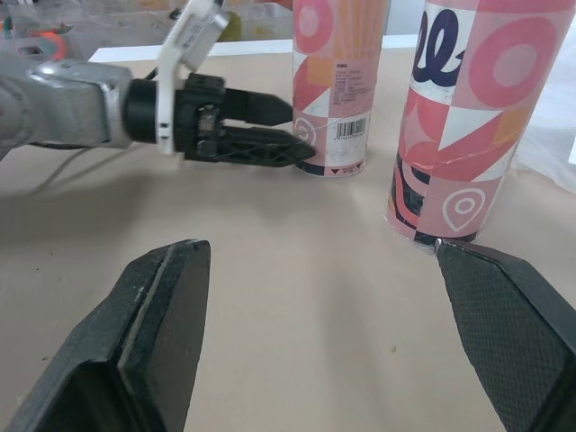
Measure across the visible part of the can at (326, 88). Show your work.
Real size ≈ 6.0 cm
Opposite edges: (293, 88), (373, 88)
Size in pixels = 373 - 293 = 80 px
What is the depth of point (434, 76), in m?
0.176
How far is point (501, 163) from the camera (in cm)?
19.2
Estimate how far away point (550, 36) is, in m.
0.153
